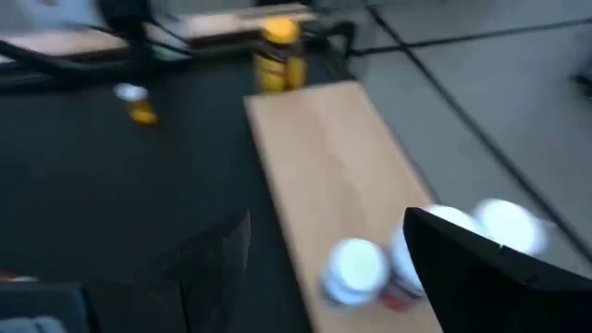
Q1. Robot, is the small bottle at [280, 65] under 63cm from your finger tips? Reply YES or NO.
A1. YES

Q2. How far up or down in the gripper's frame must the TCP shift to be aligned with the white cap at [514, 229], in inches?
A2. Shift 3.0in down.

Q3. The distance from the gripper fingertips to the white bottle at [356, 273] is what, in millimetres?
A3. Close to 150mm.

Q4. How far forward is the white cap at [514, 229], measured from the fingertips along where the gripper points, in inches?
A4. 4.5in.

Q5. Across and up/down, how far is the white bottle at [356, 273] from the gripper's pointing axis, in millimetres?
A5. Go 37mm right and 107mm down.

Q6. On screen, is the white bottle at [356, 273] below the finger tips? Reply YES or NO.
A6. YES.

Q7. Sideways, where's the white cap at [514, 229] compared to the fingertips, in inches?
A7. It's 6.6in right.

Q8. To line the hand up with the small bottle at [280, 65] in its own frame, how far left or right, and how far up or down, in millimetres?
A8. Move the gripper 37mm left and 42mm up.

